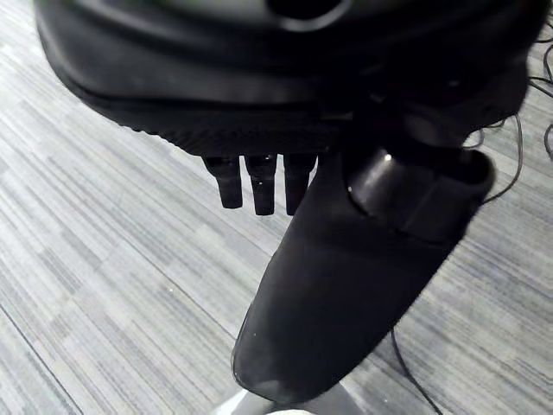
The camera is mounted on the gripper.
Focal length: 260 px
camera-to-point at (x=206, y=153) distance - 7.3 centimetres
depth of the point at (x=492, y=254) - 57.7 centimetres
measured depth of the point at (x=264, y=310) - 10.0 centimetres
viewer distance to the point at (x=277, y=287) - 8.9 centimetres
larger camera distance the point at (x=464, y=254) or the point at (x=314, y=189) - the point at (x=464, y=254)
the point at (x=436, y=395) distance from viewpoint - 50.9 centimetres
